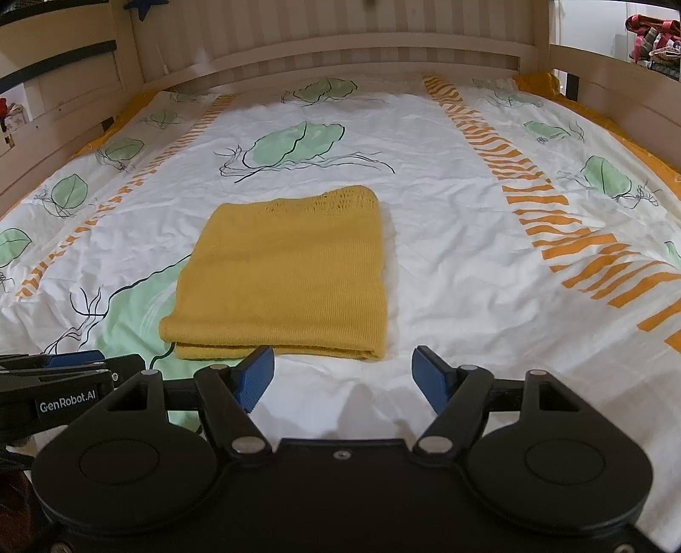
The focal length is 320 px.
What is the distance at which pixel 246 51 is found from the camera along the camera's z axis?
3.604 ft

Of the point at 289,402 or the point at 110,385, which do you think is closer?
the point at 110,385

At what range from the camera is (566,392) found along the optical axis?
0.221 feet

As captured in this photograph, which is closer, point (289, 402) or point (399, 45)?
point (289, 402)

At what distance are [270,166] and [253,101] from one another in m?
0.699

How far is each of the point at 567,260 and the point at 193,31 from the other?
166.8 centimetres

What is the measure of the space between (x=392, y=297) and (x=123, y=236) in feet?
1.566

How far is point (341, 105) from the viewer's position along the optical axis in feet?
2.910

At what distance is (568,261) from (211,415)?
0.323 m

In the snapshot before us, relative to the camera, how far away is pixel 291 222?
1.159ft

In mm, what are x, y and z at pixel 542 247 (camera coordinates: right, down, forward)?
(214, -33, 295)

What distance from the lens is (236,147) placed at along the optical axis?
2.416ft

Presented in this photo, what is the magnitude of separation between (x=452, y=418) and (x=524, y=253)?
0.290m

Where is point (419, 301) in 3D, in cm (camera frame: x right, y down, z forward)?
(6.7, 2.0, 27.5)

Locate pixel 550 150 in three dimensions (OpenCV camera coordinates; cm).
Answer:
(44.0, -27.4, 53.2)

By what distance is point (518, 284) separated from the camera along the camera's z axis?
0.872ft

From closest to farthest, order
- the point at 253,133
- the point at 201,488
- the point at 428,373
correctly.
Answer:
the point at 201,488, the point at 428,373, the point at 253,133

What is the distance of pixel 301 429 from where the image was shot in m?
0.198

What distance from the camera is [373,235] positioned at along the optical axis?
317 mm

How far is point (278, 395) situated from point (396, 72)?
1.331 metres

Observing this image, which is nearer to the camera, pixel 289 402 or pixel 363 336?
pixel 289 402

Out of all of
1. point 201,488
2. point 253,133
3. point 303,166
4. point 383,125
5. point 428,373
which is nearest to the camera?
point 201,488

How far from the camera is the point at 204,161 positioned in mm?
693
